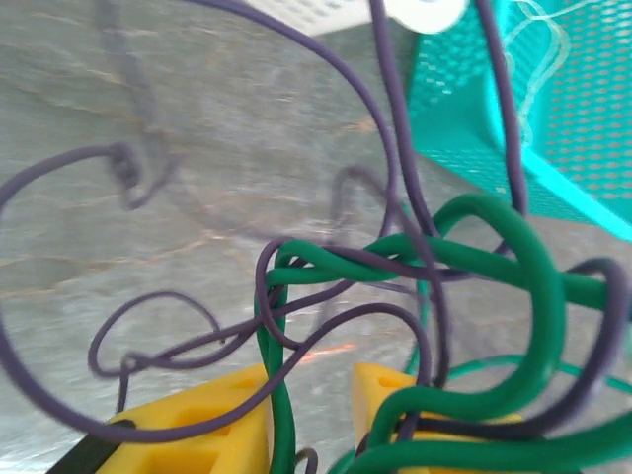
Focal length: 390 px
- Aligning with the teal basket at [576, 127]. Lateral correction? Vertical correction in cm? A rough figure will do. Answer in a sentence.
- Move 27 centimetres to the right and 0 centimetres up.
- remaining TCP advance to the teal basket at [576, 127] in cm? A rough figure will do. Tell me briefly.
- 35 centimetres more.
